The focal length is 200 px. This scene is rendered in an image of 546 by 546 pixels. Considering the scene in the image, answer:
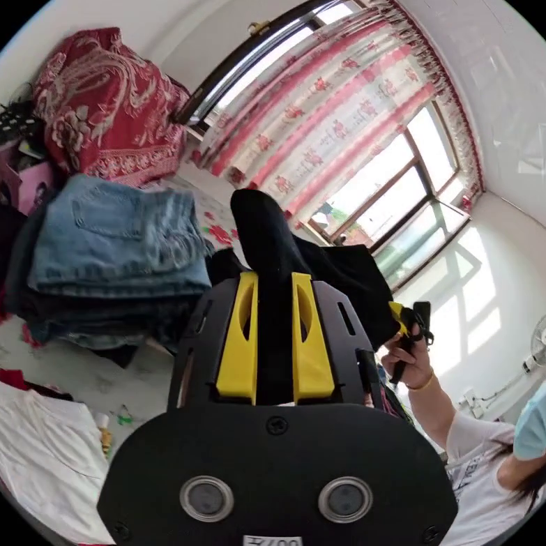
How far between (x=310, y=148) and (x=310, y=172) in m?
0.205

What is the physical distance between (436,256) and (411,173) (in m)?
1.184

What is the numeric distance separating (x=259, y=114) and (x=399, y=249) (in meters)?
2.639

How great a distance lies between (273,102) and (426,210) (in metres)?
2.660

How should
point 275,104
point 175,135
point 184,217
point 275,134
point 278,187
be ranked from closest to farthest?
point 184,217, point 175,135, point 275,104, point 275,134, point 278,187

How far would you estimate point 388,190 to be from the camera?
82.63 inches

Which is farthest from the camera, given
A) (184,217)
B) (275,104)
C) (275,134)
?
(275,134)

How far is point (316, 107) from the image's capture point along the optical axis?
3.580ft

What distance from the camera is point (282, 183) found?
1.509 metres

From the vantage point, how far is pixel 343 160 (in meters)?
1.463

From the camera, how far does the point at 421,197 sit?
2250 millimetres

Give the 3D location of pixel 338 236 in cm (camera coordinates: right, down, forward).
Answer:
(86.8, -48.4, 248.5)

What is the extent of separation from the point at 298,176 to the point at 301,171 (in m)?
0.052

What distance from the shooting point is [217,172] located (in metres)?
1.259

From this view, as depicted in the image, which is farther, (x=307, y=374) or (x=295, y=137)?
(x=295, y=137)

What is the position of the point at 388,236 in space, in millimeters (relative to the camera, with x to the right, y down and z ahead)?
(1735, -563, 2623)

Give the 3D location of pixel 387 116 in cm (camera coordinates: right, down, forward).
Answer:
(100.2, -140.6, 122.2)

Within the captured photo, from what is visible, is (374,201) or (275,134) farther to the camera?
(374,201)

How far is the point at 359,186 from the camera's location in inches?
80.72

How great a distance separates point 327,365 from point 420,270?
2990 millimetres

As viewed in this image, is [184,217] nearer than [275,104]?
Yes

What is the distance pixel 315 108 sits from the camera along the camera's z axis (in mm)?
1097

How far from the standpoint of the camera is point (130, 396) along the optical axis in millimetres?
340
